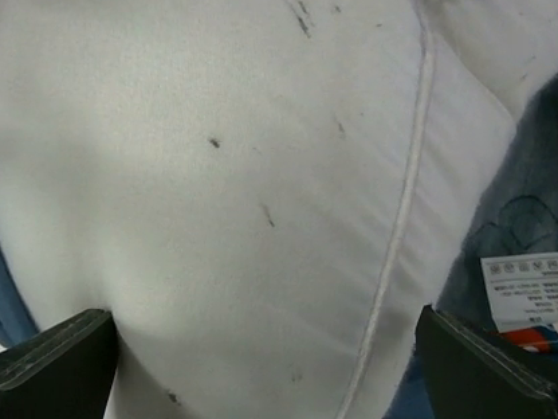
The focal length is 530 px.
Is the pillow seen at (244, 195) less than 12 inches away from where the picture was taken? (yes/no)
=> yes
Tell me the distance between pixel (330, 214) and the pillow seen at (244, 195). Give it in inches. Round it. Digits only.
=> 1
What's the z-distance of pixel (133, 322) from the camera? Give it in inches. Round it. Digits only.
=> 5
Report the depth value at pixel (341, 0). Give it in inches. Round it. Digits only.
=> 5
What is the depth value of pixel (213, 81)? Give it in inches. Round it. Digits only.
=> 5
